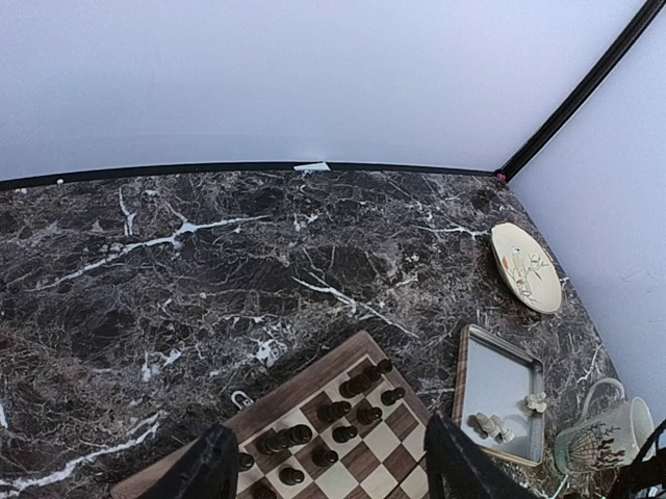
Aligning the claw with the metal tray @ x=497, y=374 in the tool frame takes 0.240 m to the right and 0.250 m down.
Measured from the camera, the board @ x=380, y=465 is 0.287 m away.
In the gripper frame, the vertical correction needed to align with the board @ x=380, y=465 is 0.210 m down.
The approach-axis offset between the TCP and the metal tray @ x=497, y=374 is 0.271 m.
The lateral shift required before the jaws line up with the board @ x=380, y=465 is 0.049 m to the right.
